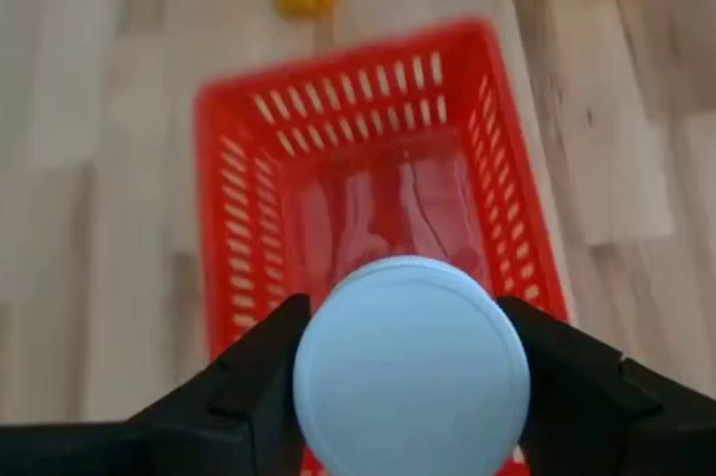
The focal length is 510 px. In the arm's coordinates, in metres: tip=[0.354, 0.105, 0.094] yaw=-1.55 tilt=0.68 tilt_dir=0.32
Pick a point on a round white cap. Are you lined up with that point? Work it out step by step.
Round white cap: pixel (411, 375)
Where the gripper would land if lowered vertically: (413, 312)
Gap right in the image ≈ 0.004 m
Gap up in the image ≈ -0.013 m
Image right, in the arm's axes = (cos(yaw), sin(yaw)) = (cos(-1.55), sin(-1.55)) = (0.021, -1.000)
Image up, in the arm's axes = (-sin(yaw), cos(yaw)) = (1.000, 0.021)
Move = gap right × image right + gap up × image up = 0.004 × (0.021, -1.000) + (-0.013) × (1.000, 0.021) = (-0.013, -0.004) m
New position = tip + move = (0.354, 0.105) + (-0.013, -0.004) = (0.341, 0.101) m
Length of the move = √((-0.013)² + (-0.004)²) = 0.014 m
Lined up (within 0.02 m)? 0.014 < 0.02, so yes
